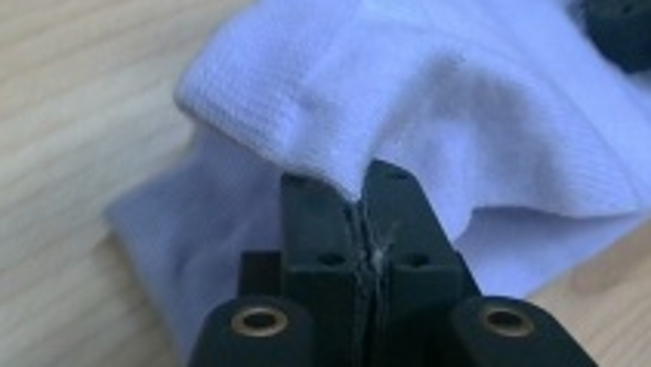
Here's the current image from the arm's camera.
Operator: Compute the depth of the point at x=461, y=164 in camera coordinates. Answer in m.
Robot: 0.119 m
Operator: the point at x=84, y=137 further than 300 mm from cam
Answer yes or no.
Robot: No
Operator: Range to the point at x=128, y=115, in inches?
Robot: 5.9 in
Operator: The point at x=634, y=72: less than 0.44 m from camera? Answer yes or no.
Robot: Yes
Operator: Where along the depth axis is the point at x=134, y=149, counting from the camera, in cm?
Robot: 14.7 cm
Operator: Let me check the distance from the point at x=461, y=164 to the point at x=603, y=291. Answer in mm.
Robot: 75 mm
